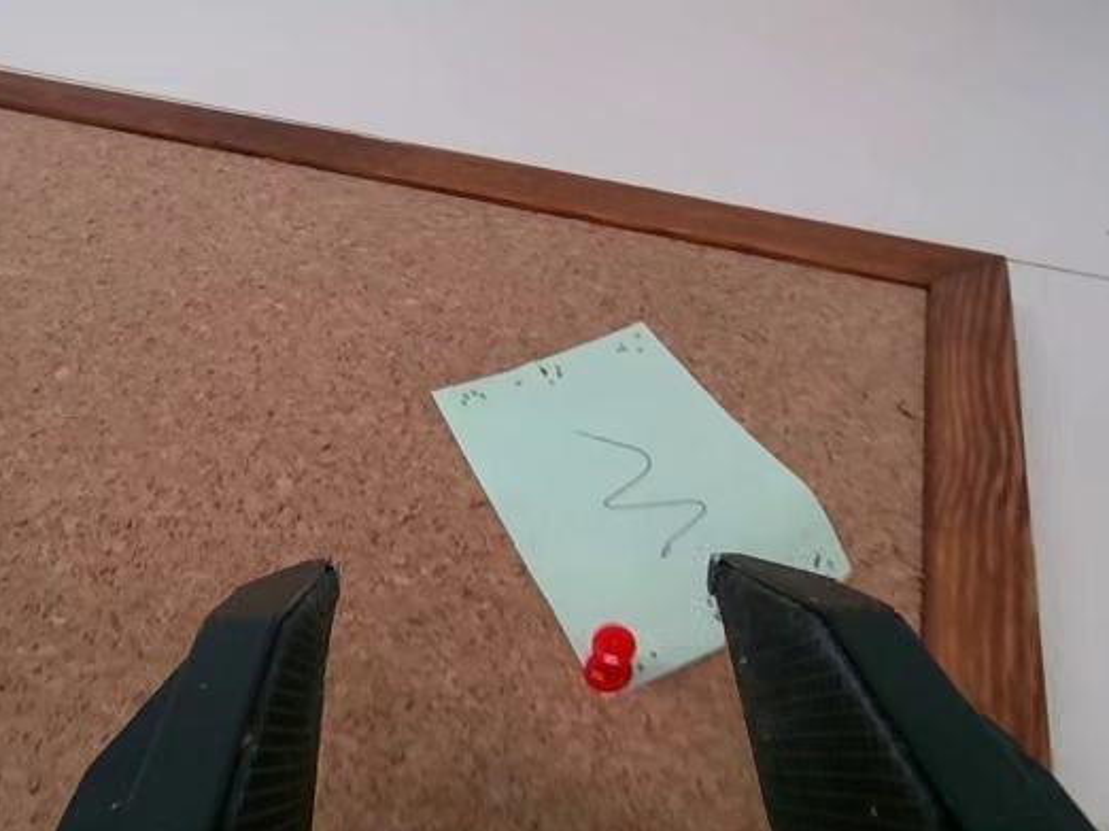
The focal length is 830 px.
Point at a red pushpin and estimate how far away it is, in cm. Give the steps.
Pixel: (615, 647)
Edges: (603, 692), (621, 626)
Apparent size = sqrt((621 - 603)**2 + (692 - 626)**2) = 68 px
True size ~ 1.1 cm
Distance = focal length * true size / apparent size = 830 * 1.1 / 68 = 13.4 cm
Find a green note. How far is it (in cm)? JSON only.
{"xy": [619, 477], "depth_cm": 16.5}
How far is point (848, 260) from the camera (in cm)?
20.9
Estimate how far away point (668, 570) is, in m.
0.15
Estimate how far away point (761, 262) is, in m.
0.21
